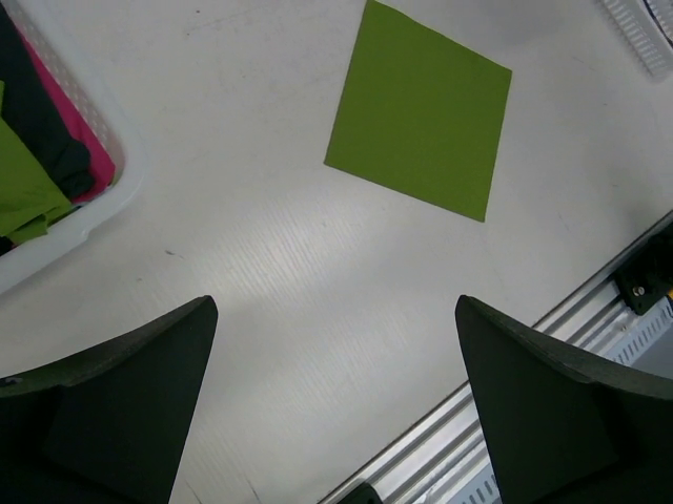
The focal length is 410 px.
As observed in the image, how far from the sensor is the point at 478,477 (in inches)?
17.53

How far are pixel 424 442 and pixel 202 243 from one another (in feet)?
0.981

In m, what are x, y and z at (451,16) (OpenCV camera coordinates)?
(0.131, -0.282, 0.475)

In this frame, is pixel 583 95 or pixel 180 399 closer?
pixel 180 399

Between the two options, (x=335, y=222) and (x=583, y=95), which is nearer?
(x=335, y=222)

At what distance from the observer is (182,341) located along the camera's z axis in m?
0.120

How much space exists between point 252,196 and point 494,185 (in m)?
0.281

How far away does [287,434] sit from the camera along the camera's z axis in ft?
1.242

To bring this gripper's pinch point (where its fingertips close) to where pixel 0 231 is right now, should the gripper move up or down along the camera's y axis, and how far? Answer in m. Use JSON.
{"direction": "up", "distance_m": 0.031}

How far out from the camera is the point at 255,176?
0.383 m

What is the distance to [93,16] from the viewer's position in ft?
1.127

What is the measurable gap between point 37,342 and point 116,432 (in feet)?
0.980

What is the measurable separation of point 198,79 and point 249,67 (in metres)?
0.050

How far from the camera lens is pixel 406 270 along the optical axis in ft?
1.420

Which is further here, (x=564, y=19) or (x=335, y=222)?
(x=564, y=19)

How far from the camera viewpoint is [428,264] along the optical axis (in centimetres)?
44.3

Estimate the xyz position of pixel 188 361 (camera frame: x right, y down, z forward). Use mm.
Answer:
(-45, 31, 125)

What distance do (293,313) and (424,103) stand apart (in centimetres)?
27.0

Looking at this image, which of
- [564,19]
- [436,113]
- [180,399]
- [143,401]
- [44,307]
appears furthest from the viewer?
[564,19]

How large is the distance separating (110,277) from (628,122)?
0.670 meters

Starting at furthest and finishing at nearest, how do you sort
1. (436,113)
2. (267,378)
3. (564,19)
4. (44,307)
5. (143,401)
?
(564,19) → (436,113) → (267,378) → (44,307) → (143,401)

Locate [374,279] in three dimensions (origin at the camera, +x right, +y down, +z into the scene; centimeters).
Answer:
(3.6, 2.1, 41.9)

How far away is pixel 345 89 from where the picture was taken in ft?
1.381

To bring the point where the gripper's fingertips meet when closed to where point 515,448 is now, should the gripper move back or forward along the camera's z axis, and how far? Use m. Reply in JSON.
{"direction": "back", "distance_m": 0.048}

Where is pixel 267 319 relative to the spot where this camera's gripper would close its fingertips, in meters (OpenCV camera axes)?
(-0.064, 0.039, 0.230)

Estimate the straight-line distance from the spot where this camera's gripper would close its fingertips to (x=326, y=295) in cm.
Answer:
25.1

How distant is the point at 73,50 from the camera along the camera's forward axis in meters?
0.251
